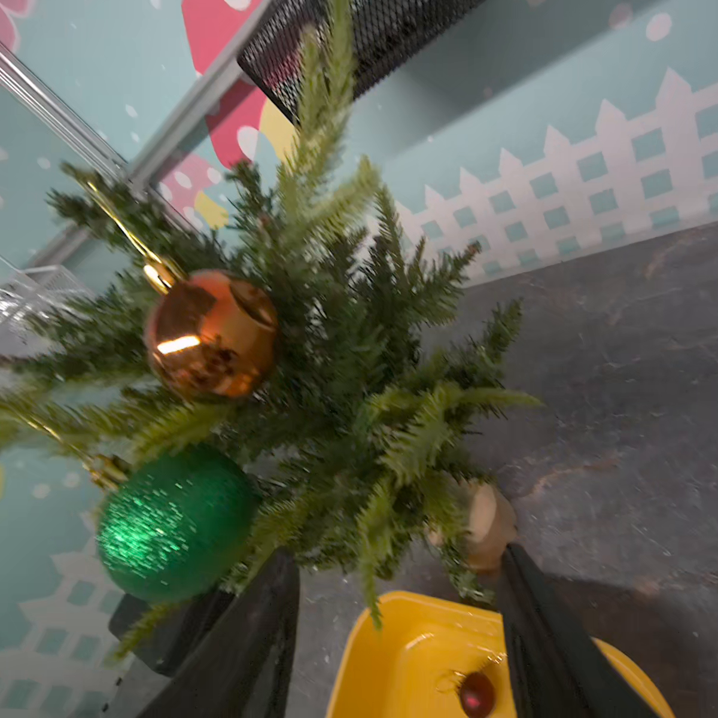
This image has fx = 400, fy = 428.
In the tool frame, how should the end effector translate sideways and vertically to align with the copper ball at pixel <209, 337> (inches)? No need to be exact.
3 in to the left; 1 in up
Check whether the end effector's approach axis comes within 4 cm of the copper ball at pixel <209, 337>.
nope
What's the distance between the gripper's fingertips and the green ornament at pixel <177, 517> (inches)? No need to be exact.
4 in
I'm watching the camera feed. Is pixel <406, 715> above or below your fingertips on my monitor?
below
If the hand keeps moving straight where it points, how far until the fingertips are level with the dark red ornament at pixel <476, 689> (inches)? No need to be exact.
4 in
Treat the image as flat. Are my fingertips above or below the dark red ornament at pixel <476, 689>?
above
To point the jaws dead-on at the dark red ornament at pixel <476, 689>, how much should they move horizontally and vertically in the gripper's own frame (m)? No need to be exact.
0.06 m to the right; 0.27 m down
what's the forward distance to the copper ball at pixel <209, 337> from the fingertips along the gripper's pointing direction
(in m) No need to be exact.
0.07 m
